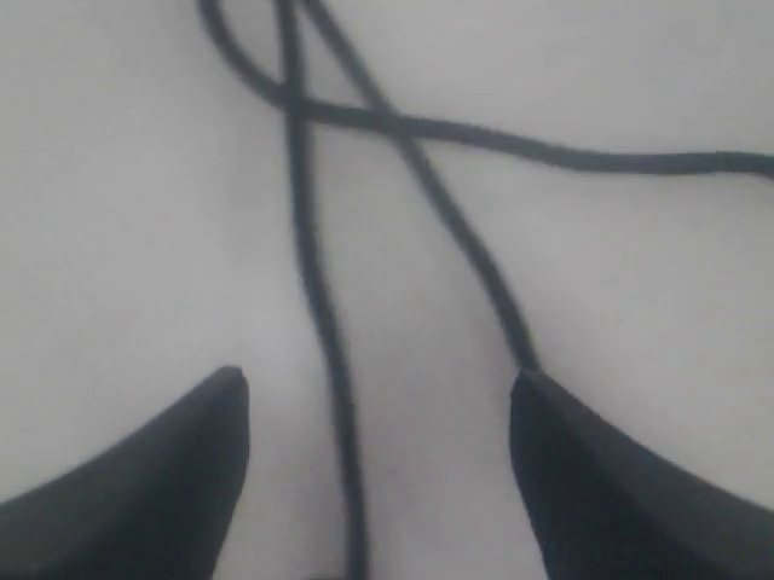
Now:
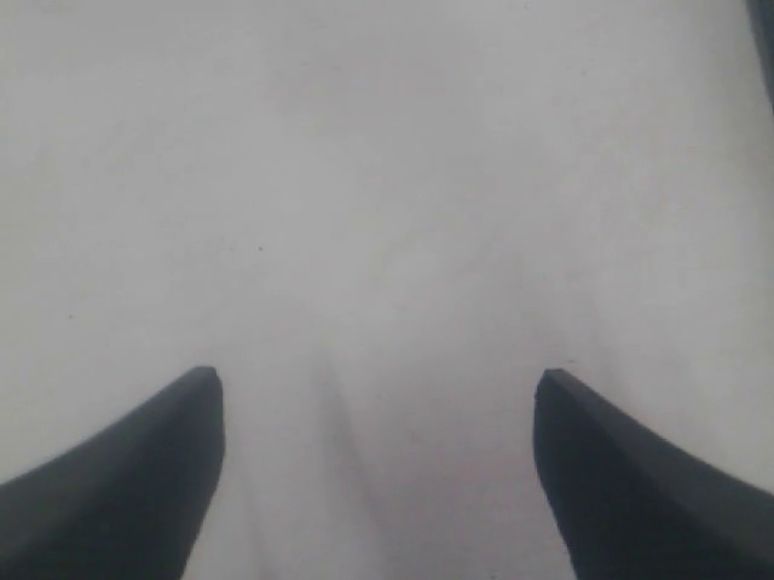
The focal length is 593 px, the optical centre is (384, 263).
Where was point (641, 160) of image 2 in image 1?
[91, 56]
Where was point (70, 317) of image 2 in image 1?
out of view
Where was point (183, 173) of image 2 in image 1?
out of view
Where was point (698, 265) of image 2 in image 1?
[161, 144]
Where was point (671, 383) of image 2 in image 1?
[153, 266]
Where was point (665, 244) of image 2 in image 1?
[126, 132]
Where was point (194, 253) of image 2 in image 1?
out of view
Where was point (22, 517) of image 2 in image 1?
on the gripper
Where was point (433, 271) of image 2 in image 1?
out of view
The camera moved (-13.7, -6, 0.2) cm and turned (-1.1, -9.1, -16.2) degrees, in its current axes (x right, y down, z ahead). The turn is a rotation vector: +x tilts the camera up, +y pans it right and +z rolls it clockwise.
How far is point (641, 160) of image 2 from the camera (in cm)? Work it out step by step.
Match in image 1: (91, 56)
Lens distortion: small
With the camera's turn undone = (91, 56) rotated by (1.1, 9.1, 16.2) degrees = (263, -3)
Disparity in x = 263 − 641 = -378 px
Pixels from centre = 263 − 384 = -121 px
Depth = (focal length × move right − pixels from centre × move ahead) / disparity = (593 × (-13.7) − (-121) × 0.2) / (-378) = (-8124.1 − (-24.2)) / (-378) = -8099.9 / (-378) = 21.4 cm
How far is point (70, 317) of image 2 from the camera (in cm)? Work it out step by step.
Match in image 1: out of view, so can't triangulate
Depth ≈ 23.0 cm
